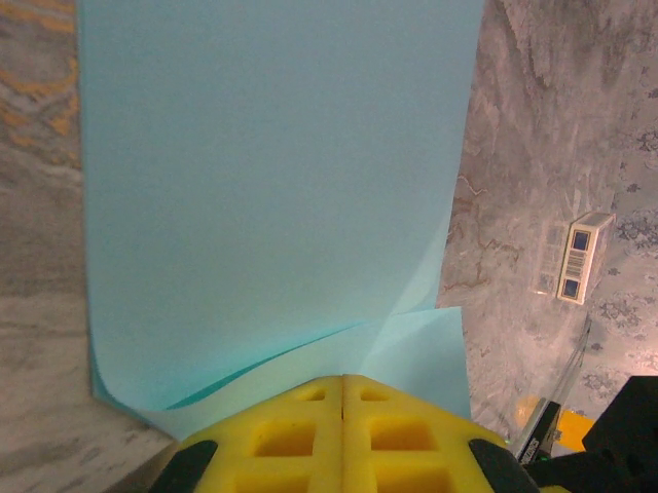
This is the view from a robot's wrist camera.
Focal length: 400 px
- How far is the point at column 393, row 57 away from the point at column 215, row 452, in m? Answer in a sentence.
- From the point at column 393, row 57 to the point at column 215, row 452 it is 0.084 m.
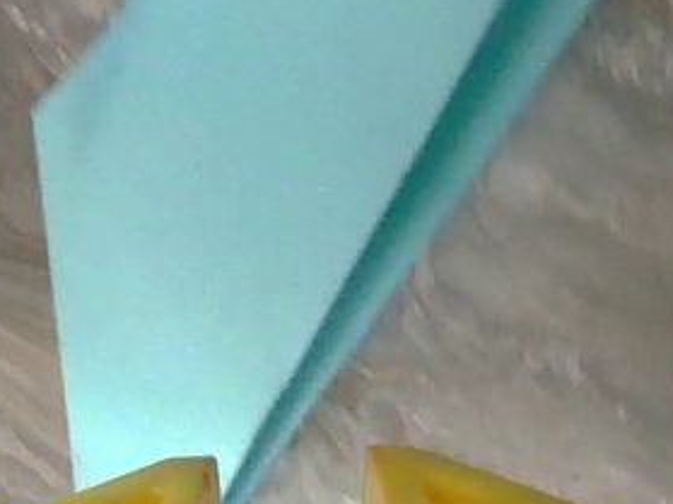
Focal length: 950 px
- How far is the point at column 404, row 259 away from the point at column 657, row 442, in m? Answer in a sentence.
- From the point at column 404, row 259 to the point at column 657, row 442 it is 0.037 m.
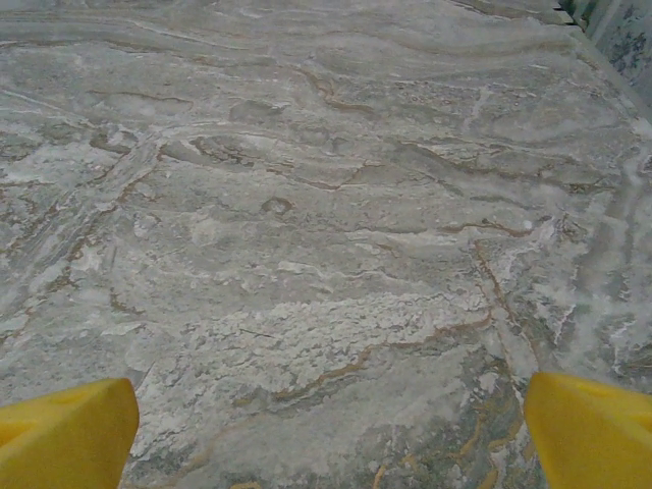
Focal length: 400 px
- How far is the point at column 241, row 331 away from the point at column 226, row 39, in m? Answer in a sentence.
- From the point at column 241, row 331 to the point at column 226, row 39 it is 0.231 m.
